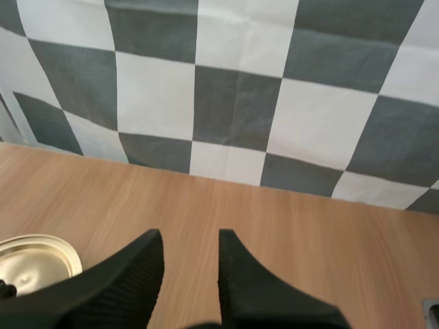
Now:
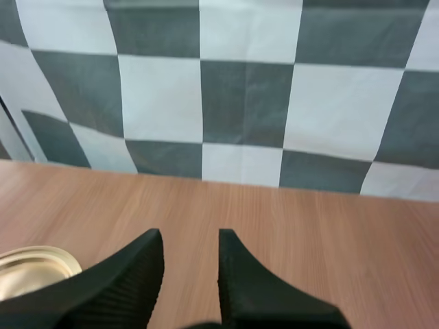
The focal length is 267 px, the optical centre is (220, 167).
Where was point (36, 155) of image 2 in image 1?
[26, 136]
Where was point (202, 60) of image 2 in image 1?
[196, 65]
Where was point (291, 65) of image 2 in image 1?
[279, 79]
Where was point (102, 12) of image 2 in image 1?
[102, 10]
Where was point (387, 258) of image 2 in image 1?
[346, 257]
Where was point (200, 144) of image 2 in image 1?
[190, 141]
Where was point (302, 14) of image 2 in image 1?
[292, 34]
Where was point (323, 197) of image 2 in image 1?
[298, 198]
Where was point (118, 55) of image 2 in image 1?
[115, 51]
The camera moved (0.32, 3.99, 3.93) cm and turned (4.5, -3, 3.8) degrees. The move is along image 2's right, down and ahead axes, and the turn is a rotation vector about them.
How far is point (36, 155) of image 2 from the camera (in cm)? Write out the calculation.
Same point in image 1: (26, 136)
Lens distortion: small
Without the rotation = (26, 136) rotated by (-4.5, 3, -3.8) degrees = (46, 170)
Shift in y = 170 − 155 = 15 px
Pixels from centre = 170 − 167 = 3 px
Depth = (focal length × move down − pixels from centre × move ahead) ÷ shift = (267 × 3.99 − 3 × 3.93) ÷ 15 = (1065.33 − 11.79) ÷ 15 = 1053.54 ÷ 15 = 70.2 cm
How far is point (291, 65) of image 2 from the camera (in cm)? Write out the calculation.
Same point in image 1: (279, 79)
Lens distortion: small
Without the rotation = (279, 79) rotated by (-4.5, 3, -3.8) degrees = (287, 97)
Shift in y = 97 − 65 = 32 px
Pixels from centre = 97 − 167 = -70 px
Depth = (focal length × move down − pixels from centre × move ahead) ÷ shift = (267 × 3.99 − (-70) × 3.93) ÷ 32 = (1065.33 − (-275.1)) ÷ 32 = 1340.43 ÷ 32 = 41.9 cm
